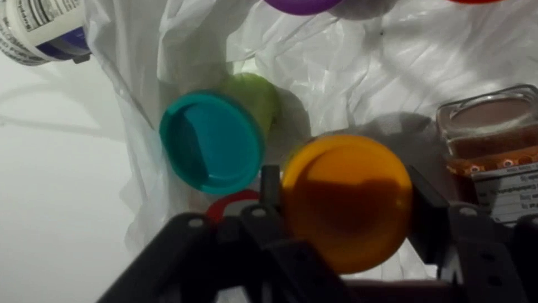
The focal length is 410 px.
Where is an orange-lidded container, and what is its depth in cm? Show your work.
Location: (347, 202)
Edge pixels: (296, 153), (400, 244)
Span in pixels = √((400 − 296)² + (244 − 153)²) = 138 px
True span ≈ 4.9 cm
Distance = focal length × true span ÷ span in pixels = 410 × 4.9 ÷ 138 = 14.6 cm
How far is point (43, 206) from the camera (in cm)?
34.6
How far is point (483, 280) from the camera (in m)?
0.087
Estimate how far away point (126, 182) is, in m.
0.300
